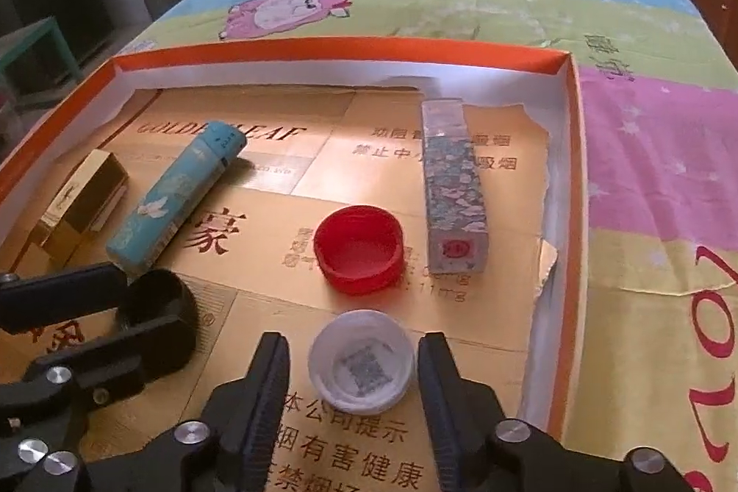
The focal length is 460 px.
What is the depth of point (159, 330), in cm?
12.5
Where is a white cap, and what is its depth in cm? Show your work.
Position in the image: (363, 356)
Opposite edges: (325, 326), (399, 400)
Size in pixels = sqrt((399 - 325)**2 + (400 - 326)**2) = 105 px
Actual size ~ 3.0 cm
Depth = focal length * actual size / size in pixels = 460 * 3.0 / 105 = 13.1 cm
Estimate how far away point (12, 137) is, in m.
1.522
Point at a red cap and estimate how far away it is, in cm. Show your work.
Position in the image: (359, 240)
Opposite edges: (348, 206), (372, 291)
Size in pixels = sqrt((372 - 348)**2 + (291 - 206)**2) = 88 px
Actual size ~ 3.1 cm
Depth = focal length * actual size / size in pixels = 460 * 3.1 / 88 = 16.2 cm
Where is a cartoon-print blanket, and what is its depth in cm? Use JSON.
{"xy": [718, 356], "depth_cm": 11.5}
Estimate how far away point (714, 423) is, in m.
0.102
